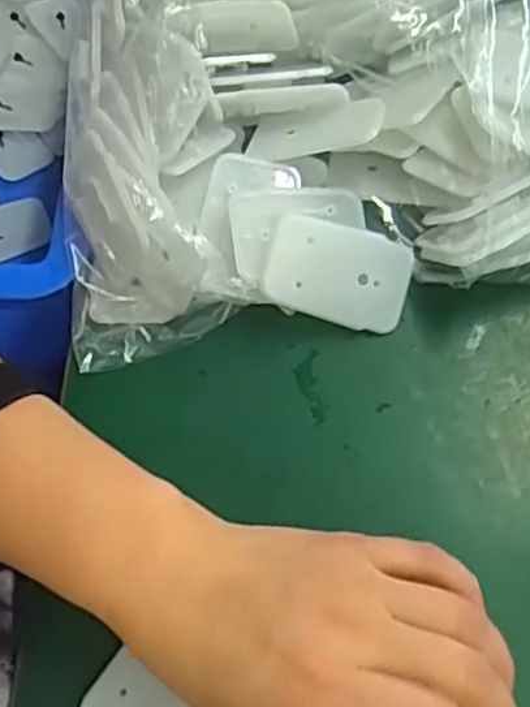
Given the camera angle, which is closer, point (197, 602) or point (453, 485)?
point (197, 602)

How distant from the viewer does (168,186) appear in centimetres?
36.5

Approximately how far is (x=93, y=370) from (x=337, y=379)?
114mm

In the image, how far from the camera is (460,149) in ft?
1.141

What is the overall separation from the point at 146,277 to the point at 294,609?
0.173 meters

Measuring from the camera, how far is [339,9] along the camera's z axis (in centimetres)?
36.9

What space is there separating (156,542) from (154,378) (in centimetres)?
10.0

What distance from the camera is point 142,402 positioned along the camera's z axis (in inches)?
13.79

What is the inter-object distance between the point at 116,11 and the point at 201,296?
14.5 centimetres

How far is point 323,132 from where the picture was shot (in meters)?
0.359

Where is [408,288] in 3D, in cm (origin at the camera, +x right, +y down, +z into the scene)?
(6.7, -3.1, 35.4)

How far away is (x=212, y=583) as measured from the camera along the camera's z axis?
263mm

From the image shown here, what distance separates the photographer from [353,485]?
33.2 centimetres

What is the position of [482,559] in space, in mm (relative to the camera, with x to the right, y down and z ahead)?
(90, 85, 315)

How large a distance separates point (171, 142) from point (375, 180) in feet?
0.335

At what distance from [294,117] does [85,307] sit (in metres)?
0.141

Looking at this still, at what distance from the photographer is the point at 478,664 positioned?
0.248 m

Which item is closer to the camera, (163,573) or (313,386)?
(163,573)

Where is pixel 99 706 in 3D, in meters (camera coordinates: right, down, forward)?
(-0.063, 0.134, 0.299)

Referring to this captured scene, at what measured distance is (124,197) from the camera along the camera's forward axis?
34.0 centimetres

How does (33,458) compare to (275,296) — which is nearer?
(33,458)
